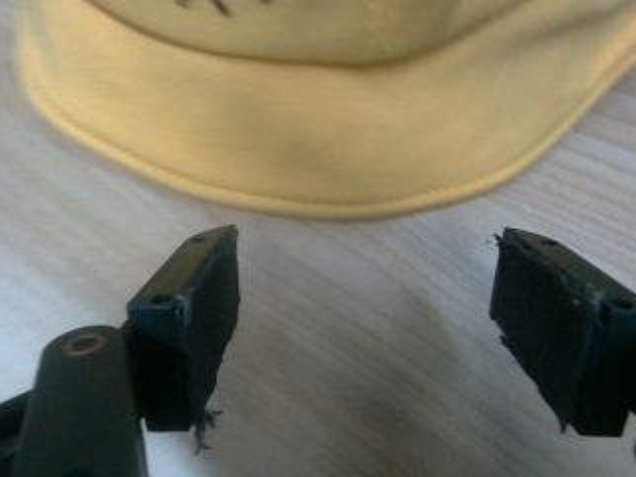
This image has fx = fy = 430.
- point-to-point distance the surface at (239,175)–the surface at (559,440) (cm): 11.1
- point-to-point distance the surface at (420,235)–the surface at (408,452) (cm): 5.9
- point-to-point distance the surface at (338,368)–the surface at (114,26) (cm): 10.6
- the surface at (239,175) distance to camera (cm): 12.2
